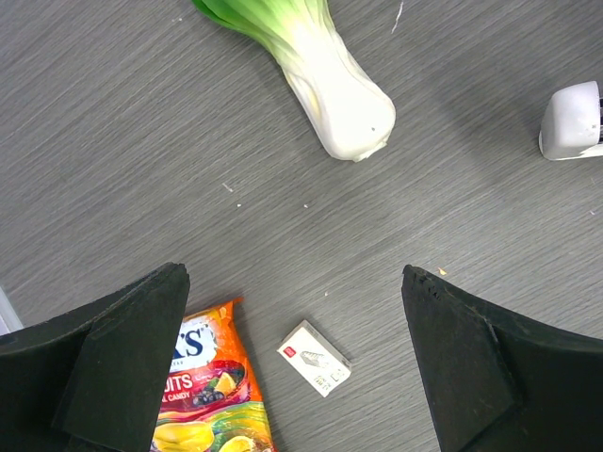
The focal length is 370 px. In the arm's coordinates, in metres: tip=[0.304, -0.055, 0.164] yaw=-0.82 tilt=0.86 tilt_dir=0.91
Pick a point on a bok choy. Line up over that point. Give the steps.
Bok choy: at (350, 112)
Where the gripper would land: (329, 245)
Gap right in the picture ~ 0.019 m
Gap up in the picture ~ 0.089 m
Picture right, in the arm's axes = (cos(yaw), sin(yaw)) = (cos(-0.82), sin(-0.82)) = (0.682, -0.731)
Picture up, in the arm's axes = (-sin(yaw), cos(yaw)) = (0.731, 0.682)
Move = gap right * picture right + gap up * picture up = 0.019 * (0.682, -0.731) + 0.089 * (0.731, 0.682) = (0.078, 0.047) m
Target = tip + move = (0.304, -0.055) + (0.078, 0.047) = (0.382, -0.008) m
Distance to move = sqrt(0.078**2 + 0.047**2) = 0.091 m
Lined up already (within 0.02 m)? 0.091 >= 0.02, so no
